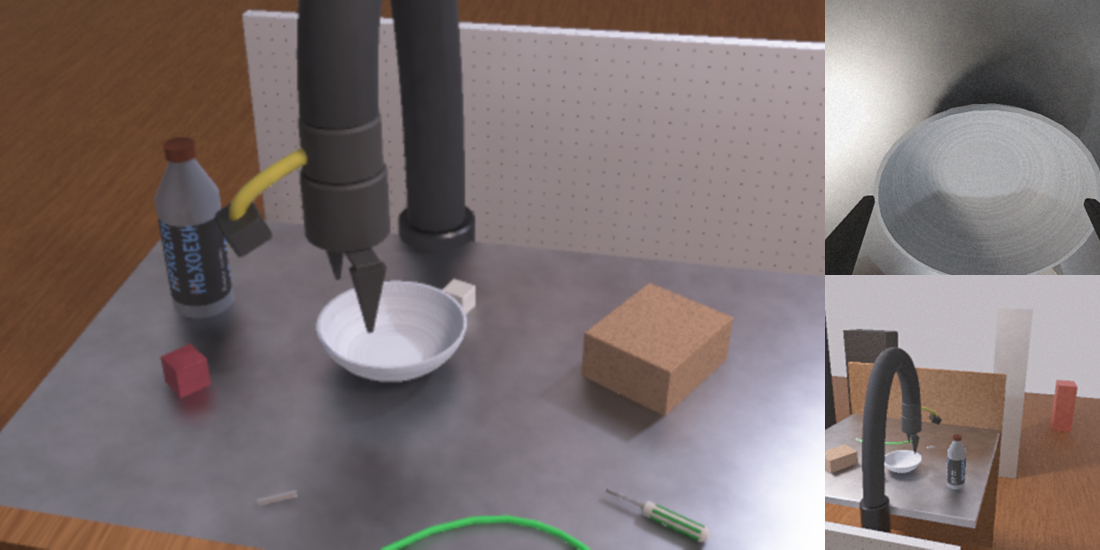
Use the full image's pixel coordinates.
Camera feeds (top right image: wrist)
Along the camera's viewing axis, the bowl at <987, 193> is 21.9 centimeters out.
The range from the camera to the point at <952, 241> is 22.1 centimeters.
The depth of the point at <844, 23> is 16.0 centimeters.
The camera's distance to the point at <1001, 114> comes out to 16.8 centimeters.
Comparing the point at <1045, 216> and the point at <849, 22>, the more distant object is the point at <1045, 216>.
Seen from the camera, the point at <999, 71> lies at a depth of 17.3 centimeters.
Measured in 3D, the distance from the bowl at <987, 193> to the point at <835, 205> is 13.3 centimeters.
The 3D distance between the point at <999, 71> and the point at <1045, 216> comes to 11.7 centimeters.
